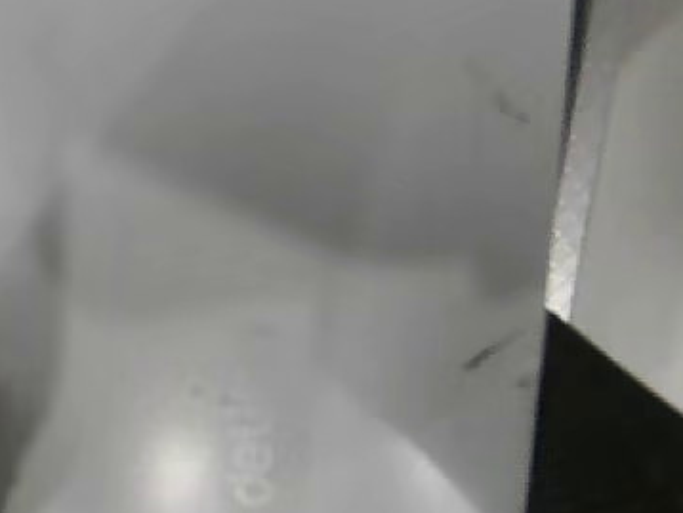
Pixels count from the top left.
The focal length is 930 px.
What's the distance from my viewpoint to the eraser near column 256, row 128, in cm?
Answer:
8.4 centimetres
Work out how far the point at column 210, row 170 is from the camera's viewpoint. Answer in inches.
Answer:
3.3 inches
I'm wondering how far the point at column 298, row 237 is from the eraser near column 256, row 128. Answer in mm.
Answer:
11 millimetres
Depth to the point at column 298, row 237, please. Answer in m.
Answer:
0.088 metres
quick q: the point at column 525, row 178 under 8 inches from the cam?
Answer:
yes
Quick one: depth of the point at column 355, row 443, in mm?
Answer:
99 millimetres
